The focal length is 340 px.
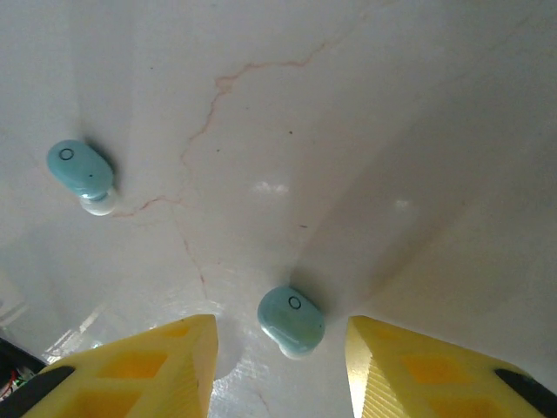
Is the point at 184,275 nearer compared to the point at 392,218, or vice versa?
the point at 392,218

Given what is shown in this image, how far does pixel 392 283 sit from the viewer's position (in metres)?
0.089

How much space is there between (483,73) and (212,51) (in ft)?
0.181

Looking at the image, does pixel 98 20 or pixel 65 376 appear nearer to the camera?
pixel 65 376

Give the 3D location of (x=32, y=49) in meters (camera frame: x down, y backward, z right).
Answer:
(-0.050, -0.106, -0.076)

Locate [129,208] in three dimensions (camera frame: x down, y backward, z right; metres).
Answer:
(0.000, -0.128, -0.055)

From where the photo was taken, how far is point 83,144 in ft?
0.369

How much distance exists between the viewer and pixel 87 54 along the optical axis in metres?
0.096

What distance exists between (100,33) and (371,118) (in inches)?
2.95

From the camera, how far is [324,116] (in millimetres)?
74

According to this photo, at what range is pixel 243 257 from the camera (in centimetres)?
11.2

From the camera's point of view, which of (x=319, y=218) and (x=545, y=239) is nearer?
(x=545, y=239)

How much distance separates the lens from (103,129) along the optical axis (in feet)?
0.363

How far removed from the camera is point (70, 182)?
109 millimetres

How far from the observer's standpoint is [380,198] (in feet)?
0.255

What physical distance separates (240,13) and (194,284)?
9.9 centimetres

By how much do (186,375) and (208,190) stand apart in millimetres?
53

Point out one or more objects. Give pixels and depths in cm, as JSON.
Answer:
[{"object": "counter", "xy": [365, 130], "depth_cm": 7.1}, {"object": "pale blue earbud", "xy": [292, 320], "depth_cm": 9.7}]
